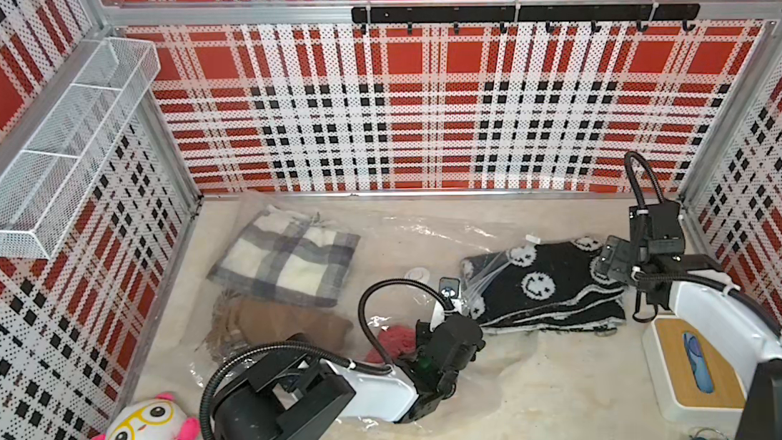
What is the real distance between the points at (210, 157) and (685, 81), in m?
1.03
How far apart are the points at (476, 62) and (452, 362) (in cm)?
60.1
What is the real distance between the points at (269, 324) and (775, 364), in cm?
75.7
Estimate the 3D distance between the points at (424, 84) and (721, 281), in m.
0.67
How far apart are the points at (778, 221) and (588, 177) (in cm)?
40.4
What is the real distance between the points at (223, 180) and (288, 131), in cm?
23.0
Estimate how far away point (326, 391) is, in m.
0.51
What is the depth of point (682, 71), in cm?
103.5
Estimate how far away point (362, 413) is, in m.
0.61
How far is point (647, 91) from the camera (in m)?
1.07
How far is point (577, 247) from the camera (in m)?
1.05
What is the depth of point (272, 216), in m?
1.14
